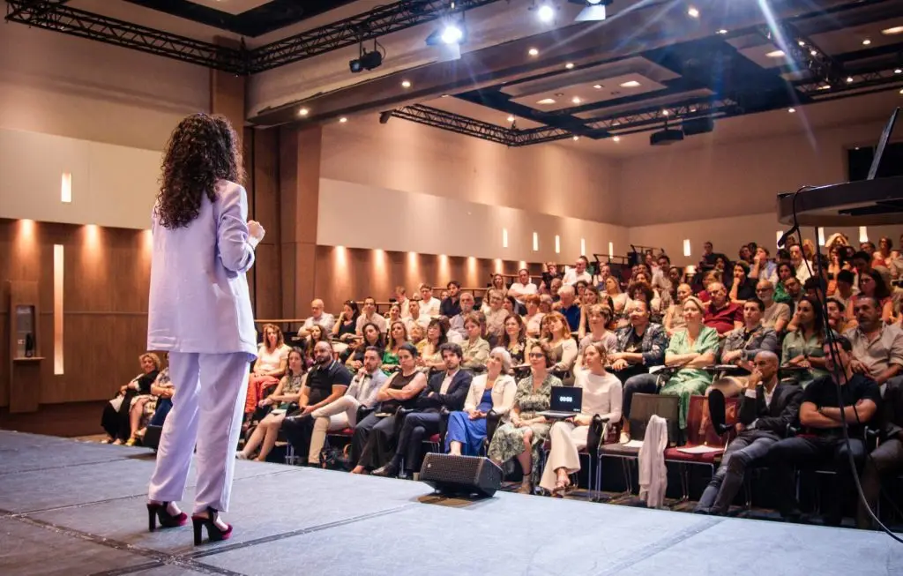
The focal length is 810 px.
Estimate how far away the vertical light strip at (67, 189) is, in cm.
988.3
